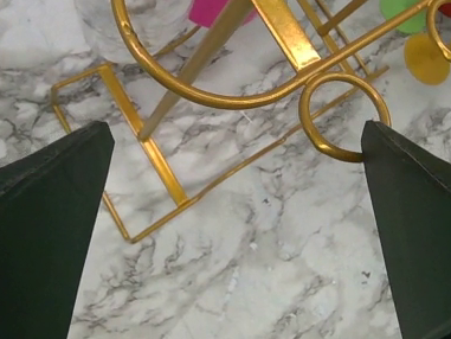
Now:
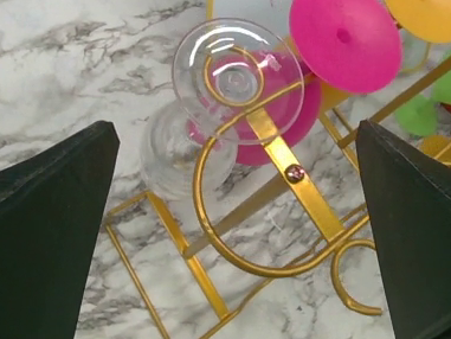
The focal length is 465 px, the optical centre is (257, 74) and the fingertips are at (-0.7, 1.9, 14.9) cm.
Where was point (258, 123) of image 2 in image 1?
out of view
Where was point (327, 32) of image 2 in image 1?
out of view
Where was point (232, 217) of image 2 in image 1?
[188, 67]
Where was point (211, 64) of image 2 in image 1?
out of view
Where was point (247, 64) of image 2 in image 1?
out of view
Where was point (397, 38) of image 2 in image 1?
out of view
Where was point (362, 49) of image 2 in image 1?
out of view
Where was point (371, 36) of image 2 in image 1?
out of view
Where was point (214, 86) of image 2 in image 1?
out of view
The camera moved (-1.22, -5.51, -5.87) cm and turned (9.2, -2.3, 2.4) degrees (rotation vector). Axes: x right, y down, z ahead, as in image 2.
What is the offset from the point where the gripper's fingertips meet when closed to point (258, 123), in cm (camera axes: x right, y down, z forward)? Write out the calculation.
Match in image 1: out of view, so can't triangulate
Depth by eye ≈ 23.5 cm
Right of the camera = (x − centre x) × depth / focal length = (258 − 257) × 23.5 / 465 = 0.1 cm
Down from the camera = (y − centre y) × depth / focal length = (123 − 74) × 23.5 / 465 = 2.5 cm
Offset = (right, down, depth) − fingertips = (0.1, 2.5, 23.5) − (-0.7, 1.9, 14.9) = (0.8, 0.6, 8.6) cm
Between the fingers? no
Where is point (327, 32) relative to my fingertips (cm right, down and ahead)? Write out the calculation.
Match in image 1: out of view, so can't triangulate
Depth by eye ≈ 27.1 cm
Right of the camera = (x − centre x) × depth / focal length = (327 − 257) × 27.1 / 465 = 4.1 cm
Down from the camera = (y − centre y) × depth / focal length = (32 − 74) × 27.1 / 465 = -2.4 cm
Offset = (right, down, depth) − fingertips = (4.1, -2.4, 27.1) − (-0.7, 1.9, 14.9) = (4.8, -4.3, 12.2) cm
Between the fingers? no
